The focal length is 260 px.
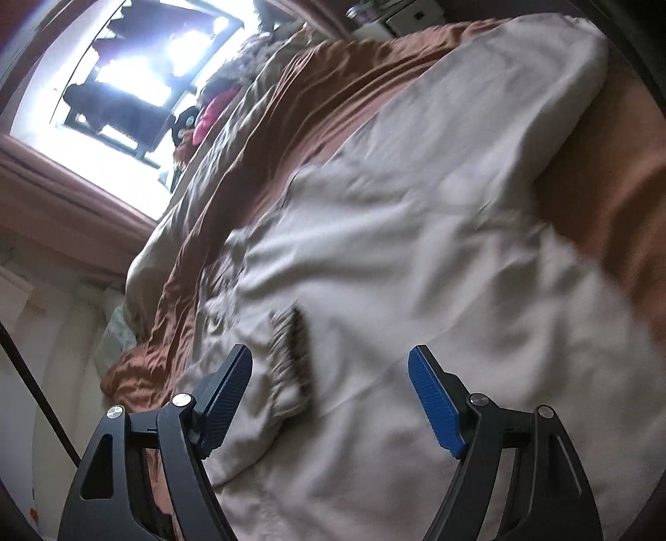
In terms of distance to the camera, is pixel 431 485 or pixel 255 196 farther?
pixel 255 196

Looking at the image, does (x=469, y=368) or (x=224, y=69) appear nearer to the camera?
(x=469, y=368)

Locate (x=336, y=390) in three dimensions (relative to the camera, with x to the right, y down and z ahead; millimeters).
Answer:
(5, 79, 179)

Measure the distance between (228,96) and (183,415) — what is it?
160.9 centimetres

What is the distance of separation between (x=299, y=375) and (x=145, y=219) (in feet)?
4.83

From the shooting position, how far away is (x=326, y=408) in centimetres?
17.8

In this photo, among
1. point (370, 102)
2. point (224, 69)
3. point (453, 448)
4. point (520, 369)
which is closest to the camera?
point (453, 448)

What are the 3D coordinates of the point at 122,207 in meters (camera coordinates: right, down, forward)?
(-1.160, -0.420, 1.075)

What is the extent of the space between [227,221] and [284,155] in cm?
21.6

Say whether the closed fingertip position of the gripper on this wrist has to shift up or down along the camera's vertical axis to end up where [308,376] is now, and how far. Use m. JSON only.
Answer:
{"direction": "down", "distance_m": 0.040}

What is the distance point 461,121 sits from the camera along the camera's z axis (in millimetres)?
185

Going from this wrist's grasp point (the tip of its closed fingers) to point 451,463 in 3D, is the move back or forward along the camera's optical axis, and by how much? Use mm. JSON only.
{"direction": "back", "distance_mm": 30}

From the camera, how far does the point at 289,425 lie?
19.9cm

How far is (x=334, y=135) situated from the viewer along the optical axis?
392 mm

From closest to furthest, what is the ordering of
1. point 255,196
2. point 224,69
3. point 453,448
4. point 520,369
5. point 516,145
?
1. point 453,448
2. point 520,369
3. point 516,145
4. point 255,196
5. point 224,69

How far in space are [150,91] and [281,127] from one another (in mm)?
1695

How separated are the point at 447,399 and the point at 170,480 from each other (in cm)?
8.4

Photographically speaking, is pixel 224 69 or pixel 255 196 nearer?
pixel 255 196

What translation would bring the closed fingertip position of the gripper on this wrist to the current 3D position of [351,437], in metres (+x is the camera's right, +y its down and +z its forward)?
(0.013, 0.067, 0.024)

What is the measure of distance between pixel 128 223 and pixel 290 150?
47.72 inches

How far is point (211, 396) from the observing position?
0.08 metres

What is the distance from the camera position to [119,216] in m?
1.07

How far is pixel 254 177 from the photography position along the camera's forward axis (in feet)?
1.82

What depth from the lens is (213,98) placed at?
3.730 ft

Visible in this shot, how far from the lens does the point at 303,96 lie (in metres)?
0.46

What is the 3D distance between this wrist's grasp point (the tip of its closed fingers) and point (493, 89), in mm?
274

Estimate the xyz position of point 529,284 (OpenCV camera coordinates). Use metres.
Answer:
(0.101, 0.001, 0.105)
